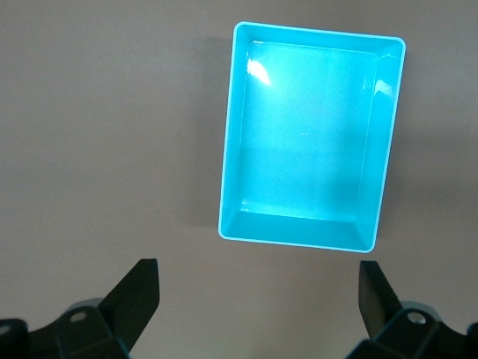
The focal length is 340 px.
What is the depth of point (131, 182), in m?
0.615
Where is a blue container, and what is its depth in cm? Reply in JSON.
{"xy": [313, 93], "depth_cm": 58.7}
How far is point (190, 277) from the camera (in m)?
0.645
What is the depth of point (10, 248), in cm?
63.7
